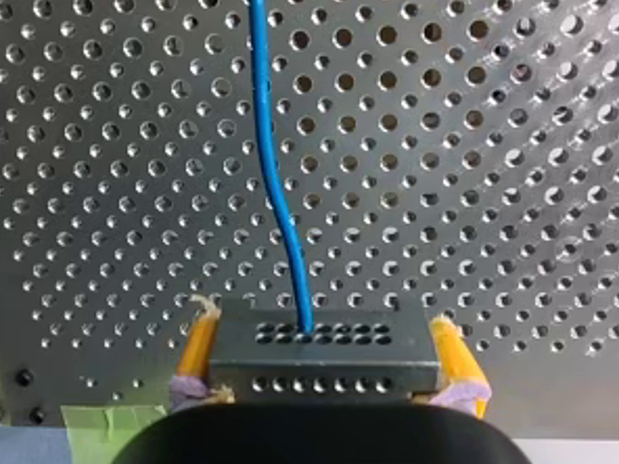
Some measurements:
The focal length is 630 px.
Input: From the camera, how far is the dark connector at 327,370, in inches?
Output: That's 4.3 inches.
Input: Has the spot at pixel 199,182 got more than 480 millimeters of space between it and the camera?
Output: Nope
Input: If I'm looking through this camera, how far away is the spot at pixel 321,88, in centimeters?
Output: Depth: 29.1 centimeters.
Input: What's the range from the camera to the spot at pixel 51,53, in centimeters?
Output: Somewhere near 30.3 centimeters.
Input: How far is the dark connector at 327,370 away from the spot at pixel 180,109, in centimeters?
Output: About 22.1 centimeters, straight-line.
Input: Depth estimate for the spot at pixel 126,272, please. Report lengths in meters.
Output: That's 0.350 meters.
